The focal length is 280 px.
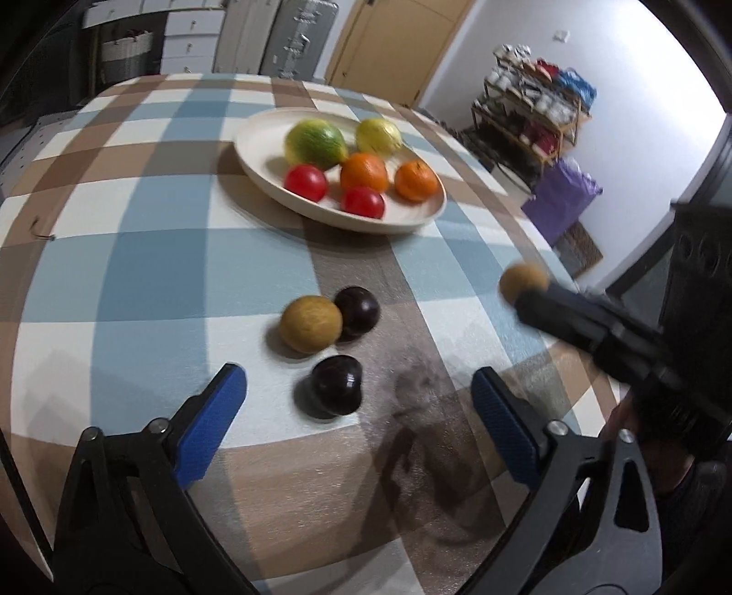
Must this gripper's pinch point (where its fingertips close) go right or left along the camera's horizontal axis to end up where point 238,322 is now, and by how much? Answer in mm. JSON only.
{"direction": "left", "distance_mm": 60}

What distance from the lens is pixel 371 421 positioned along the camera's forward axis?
127 mm

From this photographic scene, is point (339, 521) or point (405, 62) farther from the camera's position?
point (405, 62)

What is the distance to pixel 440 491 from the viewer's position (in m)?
0.11

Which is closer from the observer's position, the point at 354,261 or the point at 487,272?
the point at 354,261

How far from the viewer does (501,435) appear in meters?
0.08

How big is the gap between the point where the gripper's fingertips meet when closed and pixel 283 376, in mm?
36

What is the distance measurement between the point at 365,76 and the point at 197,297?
256.1cm

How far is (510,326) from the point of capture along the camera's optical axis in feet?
0.69

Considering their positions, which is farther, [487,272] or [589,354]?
[487,272]

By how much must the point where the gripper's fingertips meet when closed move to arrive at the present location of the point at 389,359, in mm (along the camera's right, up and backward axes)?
(17, -6, -22)

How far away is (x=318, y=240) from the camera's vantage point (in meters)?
0.19

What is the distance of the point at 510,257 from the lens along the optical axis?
0.941 ft

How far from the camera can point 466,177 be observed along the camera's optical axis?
39.1 cm

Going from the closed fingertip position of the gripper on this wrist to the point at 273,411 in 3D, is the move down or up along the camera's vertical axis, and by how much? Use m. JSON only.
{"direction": "down", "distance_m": 0.021}

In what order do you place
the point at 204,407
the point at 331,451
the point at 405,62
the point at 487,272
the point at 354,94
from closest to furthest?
1. the point at 204,407
2. the point at 331,451
3. the point at 487,272
4. the point at 354,94
5. the point at 405,62

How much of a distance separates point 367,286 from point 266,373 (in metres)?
0.09

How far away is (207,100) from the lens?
27.5 cm

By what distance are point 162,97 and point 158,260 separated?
31.8 centimetres

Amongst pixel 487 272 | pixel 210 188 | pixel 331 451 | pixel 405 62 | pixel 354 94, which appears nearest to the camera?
pixel 331 451

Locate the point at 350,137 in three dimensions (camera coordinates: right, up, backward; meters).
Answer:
(-0.009, 0.173, -0.294)

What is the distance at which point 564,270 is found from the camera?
1.138ft

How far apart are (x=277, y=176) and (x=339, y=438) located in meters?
0.19

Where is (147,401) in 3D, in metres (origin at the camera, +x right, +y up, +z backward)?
(-0.093, -0.051, -0.091)

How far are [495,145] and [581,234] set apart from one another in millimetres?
786

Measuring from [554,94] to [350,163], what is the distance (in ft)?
5.44

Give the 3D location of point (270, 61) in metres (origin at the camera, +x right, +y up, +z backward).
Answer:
(-0.535, 1.367, -1.238)
